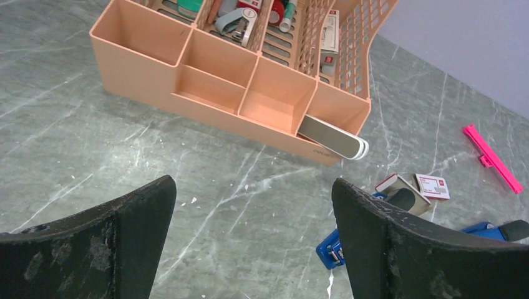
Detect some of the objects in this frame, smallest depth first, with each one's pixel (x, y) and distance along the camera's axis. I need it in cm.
- peach plastic organizer: [146, 52]; 32.9 cm
- blue stapler: [329, 251]; 33.3 cm
- blue stapler: [517, 230]; 41.8 cm
- red tape roll: [277, 14]; 44.9 cm
- small matchbox: [431, 187]; 45.4 cm
- green tube: [285, 25]; 46.6 cm
- pink plastic strip: [489, 159]; 54.7 cm

